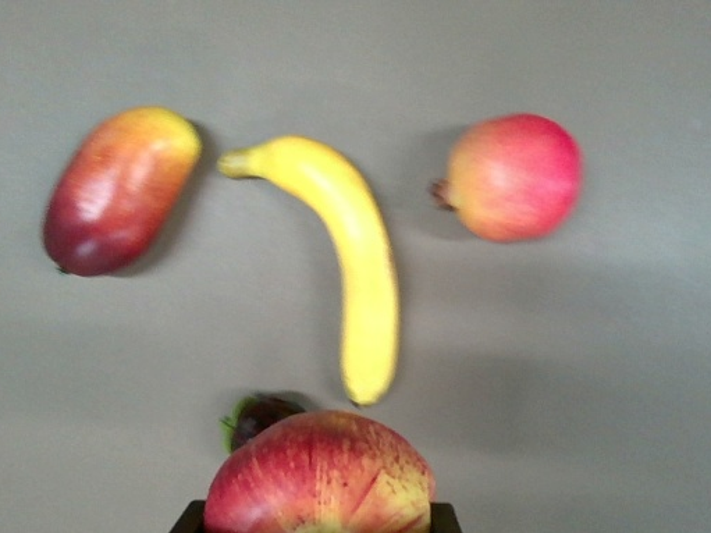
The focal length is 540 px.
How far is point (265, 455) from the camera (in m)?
0.144
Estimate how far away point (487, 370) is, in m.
0.389
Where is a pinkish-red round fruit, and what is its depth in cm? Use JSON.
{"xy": [511, 187], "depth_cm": 29.9}
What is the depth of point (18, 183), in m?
0.370
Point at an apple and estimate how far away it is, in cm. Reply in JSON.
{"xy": [316, 511], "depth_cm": 13.6}
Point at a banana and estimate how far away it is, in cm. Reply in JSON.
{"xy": [308, 167], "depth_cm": 33.2}
